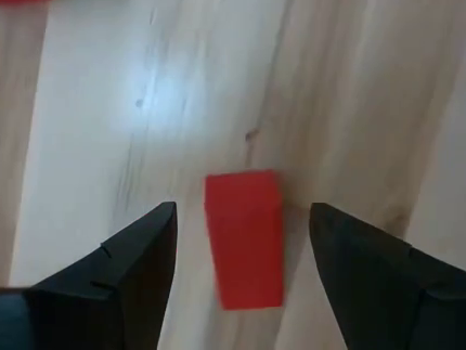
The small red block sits 34 mm from the gripper's fingertips.
